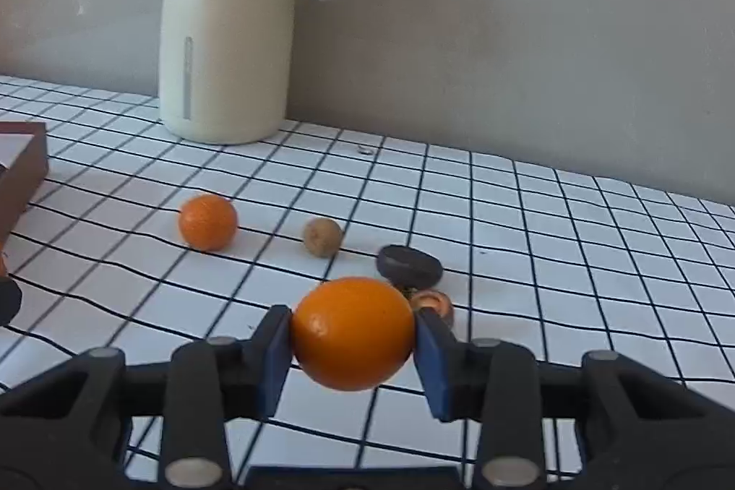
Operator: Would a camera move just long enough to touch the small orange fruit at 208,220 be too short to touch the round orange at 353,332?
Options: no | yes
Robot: no
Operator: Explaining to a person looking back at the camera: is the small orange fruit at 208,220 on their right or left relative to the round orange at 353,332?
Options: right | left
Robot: right
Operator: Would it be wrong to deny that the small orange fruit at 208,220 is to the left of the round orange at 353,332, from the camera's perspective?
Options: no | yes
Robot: yes
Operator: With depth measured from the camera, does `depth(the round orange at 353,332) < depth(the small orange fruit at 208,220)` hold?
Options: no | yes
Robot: yes
